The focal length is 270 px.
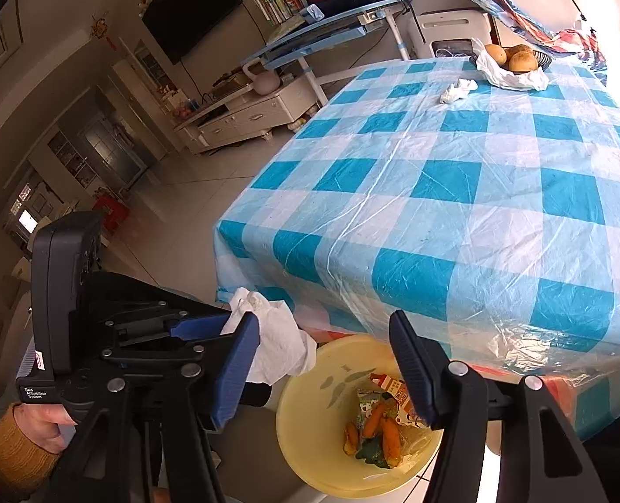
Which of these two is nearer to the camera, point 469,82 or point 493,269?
point 493,269

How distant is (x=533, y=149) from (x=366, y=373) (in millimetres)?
410

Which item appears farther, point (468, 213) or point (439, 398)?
point (468, 213)

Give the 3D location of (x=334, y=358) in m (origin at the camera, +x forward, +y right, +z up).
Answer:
(0.361, 0.033, -0.152)

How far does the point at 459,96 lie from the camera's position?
0.850 ft

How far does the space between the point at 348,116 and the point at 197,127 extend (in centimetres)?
227.3

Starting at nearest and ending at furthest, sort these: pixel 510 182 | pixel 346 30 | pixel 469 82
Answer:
pixel 510 182 < pixel 469 82 < pixel 346 30

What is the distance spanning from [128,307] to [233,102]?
1.878 metres

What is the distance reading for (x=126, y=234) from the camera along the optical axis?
240.6 cm

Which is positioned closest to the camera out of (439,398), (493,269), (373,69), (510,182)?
(439,398)

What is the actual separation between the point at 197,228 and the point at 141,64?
2.758 meters

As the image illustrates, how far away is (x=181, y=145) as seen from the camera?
330.0cm

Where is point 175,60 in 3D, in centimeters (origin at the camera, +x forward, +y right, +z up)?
(183.7, -130.3, 179.2)

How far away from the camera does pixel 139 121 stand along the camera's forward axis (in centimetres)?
351.5

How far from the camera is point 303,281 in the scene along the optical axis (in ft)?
0.865

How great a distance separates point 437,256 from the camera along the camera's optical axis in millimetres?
159

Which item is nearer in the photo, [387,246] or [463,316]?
[463,316]

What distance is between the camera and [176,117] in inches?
89.54

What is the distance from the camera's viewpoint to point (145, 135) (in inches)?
145.40

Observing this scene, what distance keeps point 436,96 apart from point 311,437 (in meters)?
0.530

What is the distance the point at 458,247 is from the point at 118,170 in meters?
5.386

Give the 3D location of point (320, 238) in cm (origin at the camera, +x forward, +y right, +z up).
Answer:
(22.2, 0.8, 1.1)

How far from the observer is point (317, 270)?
223 millimetres
